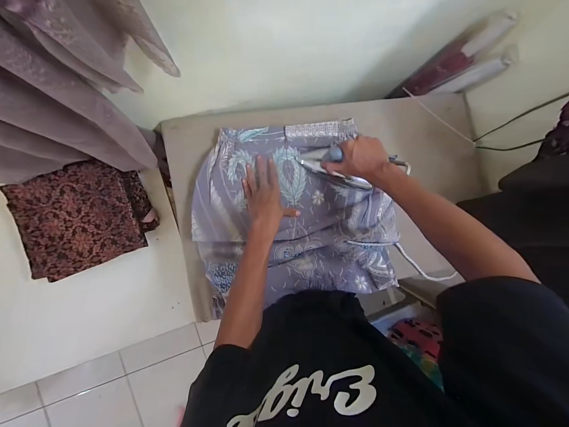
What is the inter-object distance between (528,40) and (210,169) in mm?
767

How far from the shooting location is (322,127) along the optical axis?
0.603 meters

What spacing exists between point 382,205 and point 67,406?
81.62 inches

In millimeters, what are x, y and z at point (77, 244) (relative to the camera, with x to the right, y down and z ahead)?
(-525, 78, 620)

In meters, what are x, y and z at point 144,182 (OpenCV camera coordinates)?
(-0.392, -0.088, 0.681)

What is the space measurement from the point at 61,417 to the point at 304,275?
1.904m

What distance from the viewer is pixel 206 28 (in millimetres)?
346

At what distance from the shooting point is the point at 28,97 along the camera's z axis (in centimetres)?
33.5

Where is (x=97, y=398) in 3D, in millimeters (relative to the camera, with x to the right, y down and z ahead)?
(-1143, 1136, 1494)

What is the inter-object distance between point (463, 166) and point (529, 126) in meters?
0.170

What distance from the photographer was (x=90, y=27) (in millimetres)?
290

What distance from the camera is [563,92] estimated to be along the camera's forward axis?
1.605 ft

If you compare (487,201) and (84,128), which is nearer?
(84,128)

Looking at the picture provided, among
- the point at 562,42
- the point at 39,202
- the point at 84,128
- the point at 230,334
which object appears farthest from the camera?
the point at 39,202

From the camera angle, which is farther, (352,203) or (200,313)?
(352,203)

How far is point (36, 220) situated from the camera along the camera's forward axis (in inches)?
24.04

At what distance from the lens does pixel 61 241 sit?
616 mm

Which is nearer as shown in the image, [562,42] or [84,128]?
[84,128]

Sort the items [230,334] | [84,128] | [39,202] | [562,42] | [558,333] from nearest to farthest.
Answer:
[558,333], [230,334], [84,128], [562,42], [39,202]

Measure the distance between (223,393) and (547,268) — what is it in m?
0.689

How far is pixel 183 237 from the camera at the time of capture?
22.40 inches

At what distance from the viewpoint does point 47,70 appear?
273 mm

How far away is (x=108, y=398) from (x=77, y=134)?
5.980 feet
